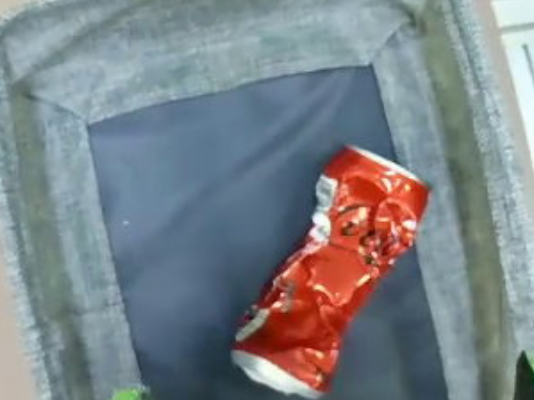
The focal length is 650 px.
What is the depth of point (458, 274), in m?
0.332
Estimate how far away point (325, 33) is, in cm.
33.0
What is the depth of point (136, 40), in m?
0.319
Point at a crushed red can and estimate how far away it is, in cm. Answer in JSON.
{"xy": [368, 199], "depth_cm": 29.9}
